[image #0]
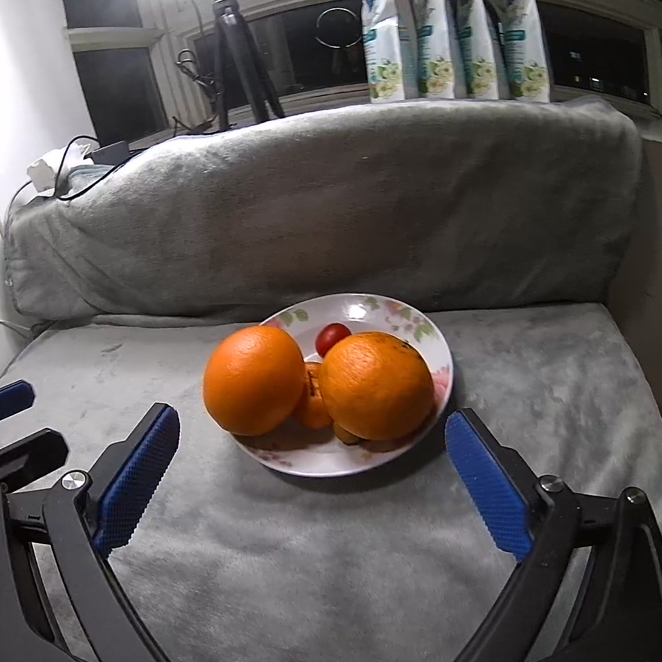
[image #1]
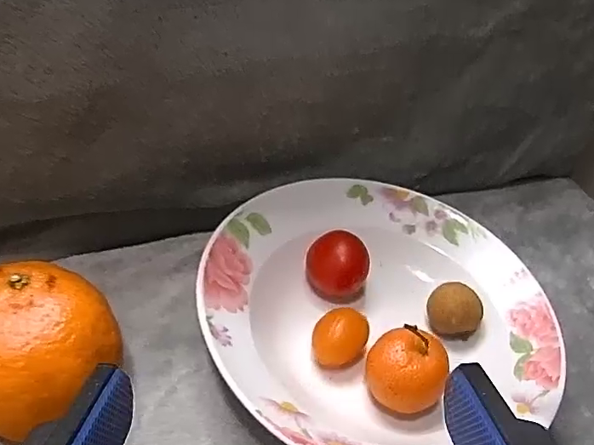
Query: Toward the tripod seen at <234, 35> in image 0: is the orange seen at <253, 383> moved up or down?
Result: up
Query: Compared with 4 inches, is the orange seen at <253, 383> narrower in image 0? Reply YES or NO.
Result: YES
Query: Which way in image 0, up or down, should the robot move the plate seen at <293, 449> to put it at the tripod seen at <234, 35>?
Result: up
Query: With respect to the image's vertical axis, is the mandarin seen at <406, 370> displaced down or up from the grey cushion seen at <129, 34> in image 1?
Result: down
